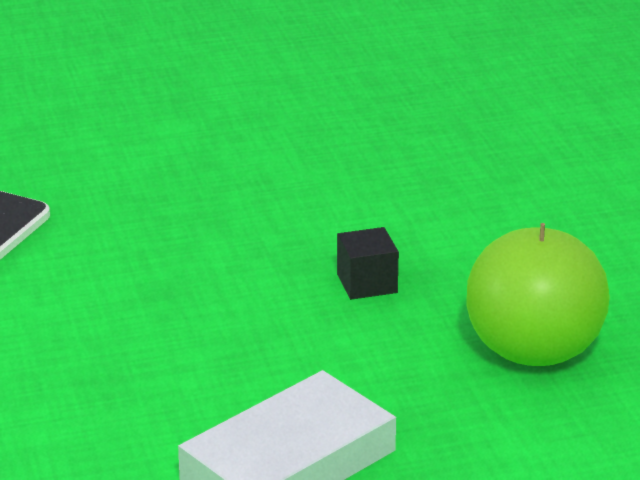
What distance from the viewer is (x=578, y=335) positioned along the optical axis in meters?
0.994

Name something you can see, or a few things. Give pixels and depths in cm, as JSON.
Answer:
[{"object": "block", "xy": [367, 263], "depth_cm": 107.4}]

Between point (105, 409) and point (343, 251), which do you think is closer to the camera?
point (105, 409)

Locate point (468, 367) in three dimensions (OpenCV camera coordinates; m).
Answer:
(0.082, 0.071, 1.026)

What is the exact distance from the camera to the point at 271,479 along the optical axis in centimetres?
90.4

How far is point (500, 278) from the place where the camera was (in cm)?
99.2

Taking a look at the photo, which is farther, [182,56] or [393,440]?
[182,56]

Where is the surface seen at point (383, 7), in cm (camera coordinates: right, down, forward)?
(5.0, -18.2, 144.4)

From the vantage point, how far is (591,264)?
1.000 m

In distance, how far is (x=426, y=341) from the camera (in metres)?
1.048

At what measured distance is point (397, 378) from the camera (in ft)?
3.336

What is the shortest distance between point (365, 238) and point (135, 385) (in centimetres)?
17.0

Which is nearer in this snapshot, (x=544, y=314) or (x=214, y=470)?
(x=214, y=470)

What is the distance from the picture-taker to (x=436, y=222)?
1161mm

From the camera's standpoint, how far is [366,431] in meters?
0.938

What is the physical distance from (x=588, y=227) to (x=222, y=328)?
25.1 cm

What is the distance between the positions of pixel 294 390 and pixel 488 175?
301mm

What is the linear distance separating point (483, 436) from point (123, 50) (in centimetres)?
52.6
